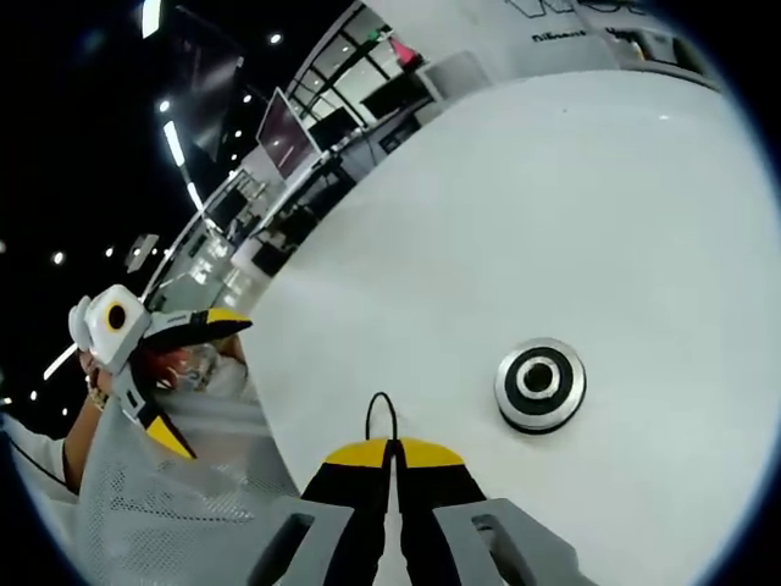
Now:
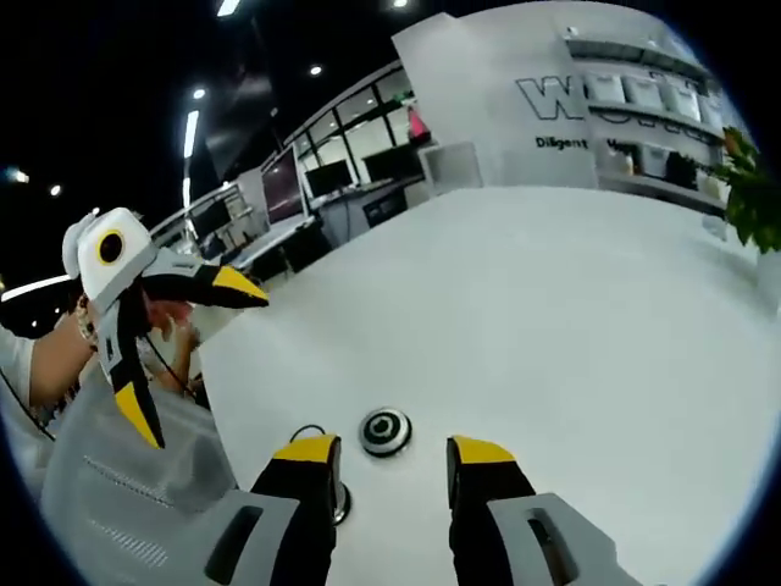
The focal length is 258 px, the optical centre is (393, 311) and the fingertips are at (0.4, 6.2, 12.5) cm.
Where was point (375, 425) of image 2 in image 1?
[525, 381]
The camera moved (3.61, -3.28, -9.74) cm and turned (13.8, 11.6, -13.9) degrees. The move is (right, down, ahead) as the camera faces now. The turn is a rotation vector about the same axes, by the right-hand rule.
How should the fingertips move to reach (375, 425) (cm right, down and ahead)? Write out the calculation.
Match in image 1: (525, 381)
Lens distortion: too large to triangulate
Estimated depth ≈ 19.4 cm
Right of the camera ≈ -1.5 cm
Down from the camera ≈ 9.2 cm
From the fingertips = (right, down, depth) - fingertips = (-1.5, 9.2, 19.4) - (0.4, 6.2, 12.5) = (-1.9, 3.0, 6.9) cm
Between the fingers? no
